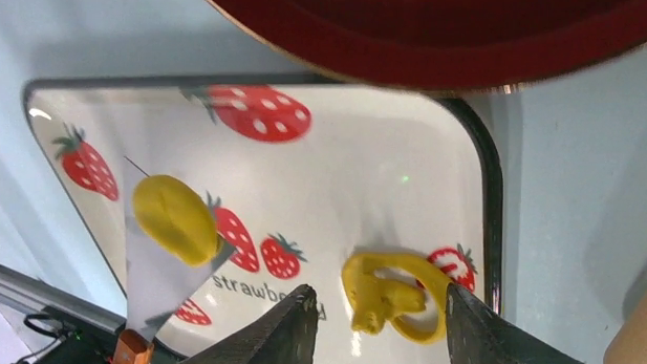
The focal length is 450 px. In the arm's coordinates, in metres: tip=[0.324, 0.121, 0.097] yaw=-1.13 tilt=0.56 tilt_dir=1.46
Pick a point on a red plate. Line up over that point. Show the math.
Red plate: at (416, 37)
Where the gripper would land: (463, 190)
Offset right in the image ≈ -0.026 m
Offset up in the image ≈ 0.063 m
Image right, in the arm's axes = (cos(yaw), sin(yaw)) = (cos(-1.13), sin(-1.13)) = (0.427, -0.904)
Image up, in the arm's axes = (-sin(yaw), cos(yaw)) = (0.904, 0.427)
Move = offset right · image right + offset up · image up = -0.026 · (0.427, -0.904) + 0.063 · (0.904, 0.427) = (0.046, 0.050) m
New position = tip + move = (0.324, 0.121) + (0.046, 0.050) = (0.370, 0.171) m
Distance to move = √(0.046² + 0.050²) = 0.068 m
Already lined up (within 0.02 m)? 0.068 ≥ 0.02, so no
